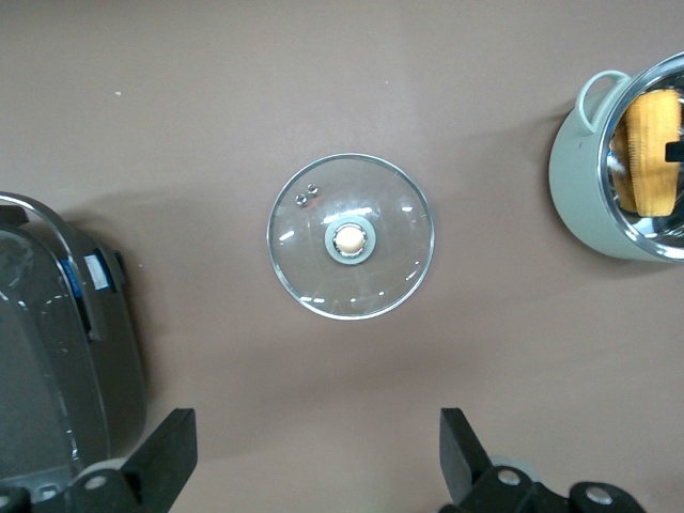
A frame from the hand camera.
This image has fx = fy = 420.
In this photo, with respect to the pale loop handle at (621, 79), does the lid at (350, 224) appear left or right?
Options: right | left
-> left
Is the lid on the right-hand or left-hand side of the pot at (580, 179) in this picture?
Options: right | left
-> left
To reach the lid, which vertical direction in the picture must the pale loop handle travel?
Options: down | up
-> down
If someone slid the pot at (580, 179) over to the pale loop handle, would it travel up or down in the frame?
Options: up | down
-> up
